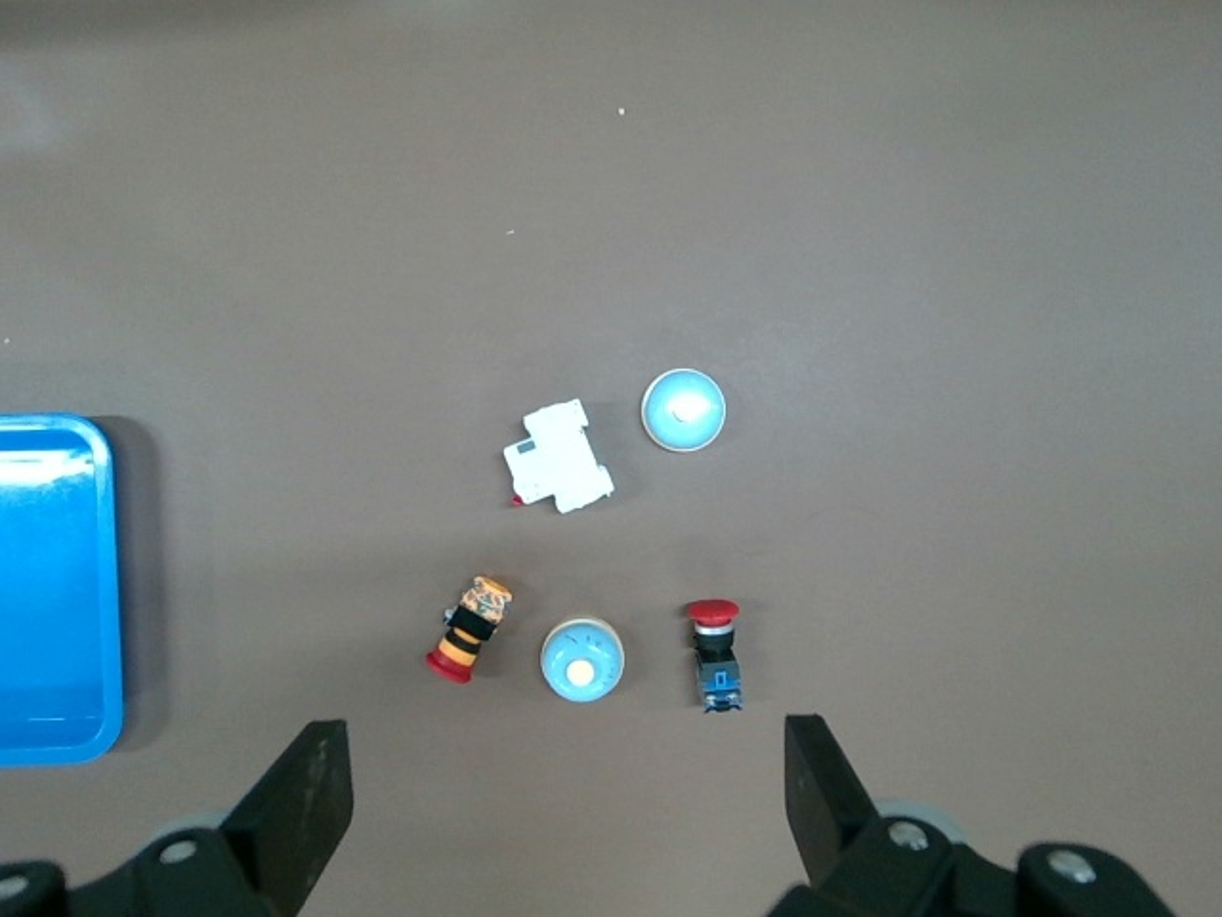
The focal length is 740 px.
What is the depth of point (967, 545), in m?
0.58
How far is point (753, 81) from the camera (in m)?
0.57
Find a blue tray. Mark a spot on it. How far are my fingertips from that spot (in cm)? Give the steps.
Where the fingertips would meet: at (566, 730), depth: about 16.4 cm
Blue tray: at (62, 660), depth: about 57.6 cm
Forward = object depth - fingertip depth = 57.6 - 16.4 = 41.2 cm
Right of the fingertips: about -42.5 cm
Down from the fingertips: about 9.7 cm
Distance = sqrt(forward^2 + right^2 + down^2) = sqrt(41.2^2 + (-42.5)^2 + 9.7^2) = 60.0 cm
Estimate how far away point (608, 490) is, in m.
0.55
